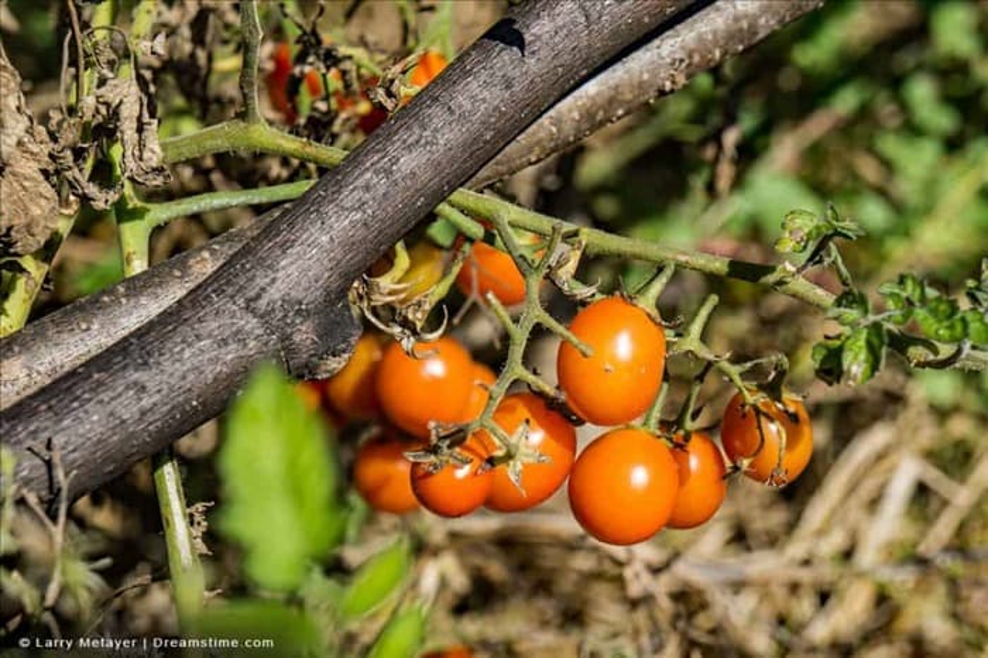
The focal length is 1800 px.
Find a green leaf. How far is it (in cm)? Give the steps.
Pixel: (278, 483)
Endpoints: (267, 365), (287, 590)
Span in the image = sqrt((287 - 267)**2 + (590 - 365)**2) = 226 px
True span ~ 3.7 cm
Depth = focal length * true span / span in the image = 1800 * 3.7 / 226 = 29.5 cm
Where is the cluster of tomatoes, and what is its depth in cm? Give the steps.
Pixel: (546, 434)
Endpoints: (326, 400), (809, 451)
Span in the image = sqrt((809 - 326)**2 + (451 - 400)**2) = 486 px
True span ~ 11.7 cm
Depth = focal length * true span / span in the image = 1800 * 11.7 / 486 = 43.3 cm
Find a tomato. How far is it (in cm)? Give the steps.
Pixel: (613, 362)
Endpoints: (600, 424), (624, 300)
Span in the image = sqrt((624 - 600)**2 + (424 - 300)**2) = 126 px
True span ~ 2.9 cm
Depth = focal length * true span / span in the image = 1800 * 2.9 / 126 = 41.4 cm
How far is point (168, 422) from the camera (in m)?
0.373
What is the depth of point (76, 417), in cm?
36.0
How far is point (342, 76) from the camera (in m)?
0.504
